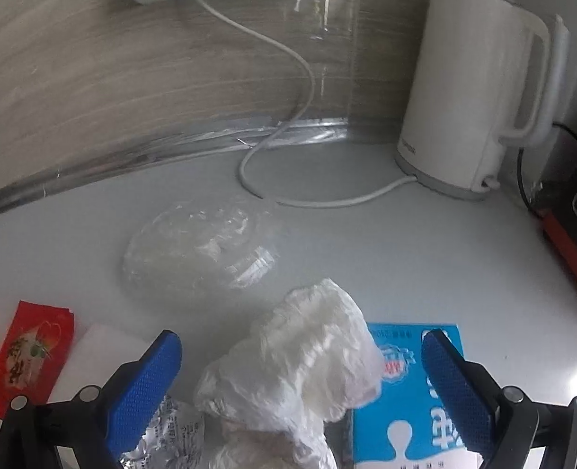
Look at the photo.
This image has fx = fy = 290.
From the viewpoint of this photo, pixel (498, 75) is 200 millimetres away.
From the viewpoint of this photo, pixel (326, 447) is 91 millimetres away.
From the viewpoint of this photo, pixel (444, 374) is 82 millimetres away.
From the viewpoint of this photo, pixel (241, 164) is 342 millimetres away.
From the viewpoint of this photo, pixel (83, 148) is 321 millimetres away.
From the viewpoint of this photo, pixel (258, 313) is 198 millimetres away.
